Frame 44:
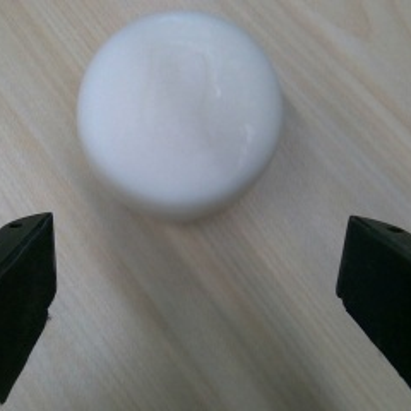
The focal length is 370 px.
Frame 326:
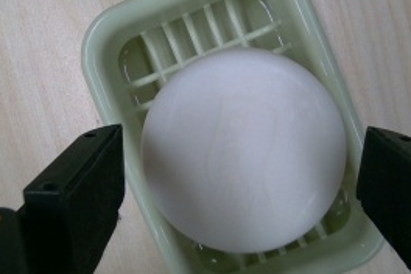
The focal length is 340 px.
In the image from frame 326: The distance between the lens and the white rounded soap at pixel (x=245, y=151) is 10.0 centimetres.
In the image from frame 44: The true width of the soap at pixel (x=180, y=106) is 6.1 centimetres.
